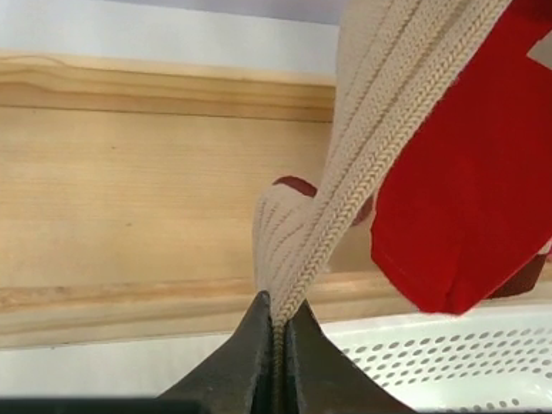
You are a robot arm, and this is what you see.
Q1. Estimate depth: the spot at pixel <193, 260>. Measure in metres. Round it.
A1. Approximately 0.42 m

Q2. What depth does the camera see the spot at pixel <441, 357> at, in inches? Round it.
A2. Approximately 15 in

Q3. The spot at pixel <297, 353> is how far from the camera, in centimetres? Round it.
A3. Approximately 10 cm

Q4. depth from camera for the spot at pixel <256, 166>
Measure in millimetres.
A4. Approximately 504 mm

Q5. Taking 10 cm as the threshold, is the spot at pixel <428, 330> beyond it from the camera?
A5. Yep

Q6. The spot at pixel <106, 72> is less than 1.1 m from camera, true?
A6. Yep

